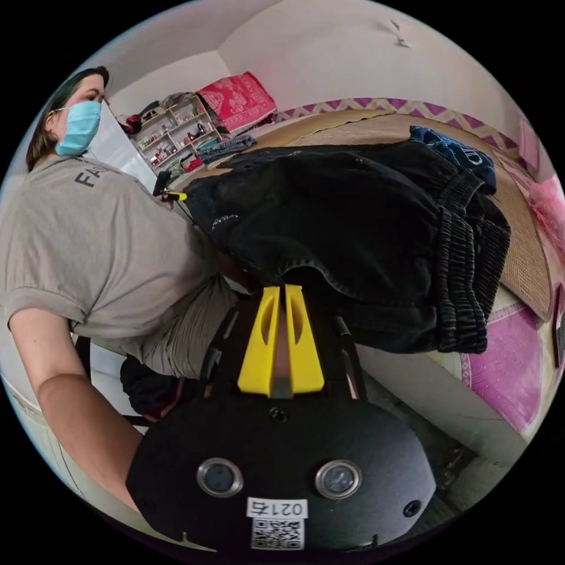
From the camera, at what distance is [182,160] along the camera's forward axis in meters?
2.00

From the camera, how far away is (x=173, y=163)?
6.422ft

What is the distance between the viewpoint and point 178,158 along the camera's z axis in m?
1.94
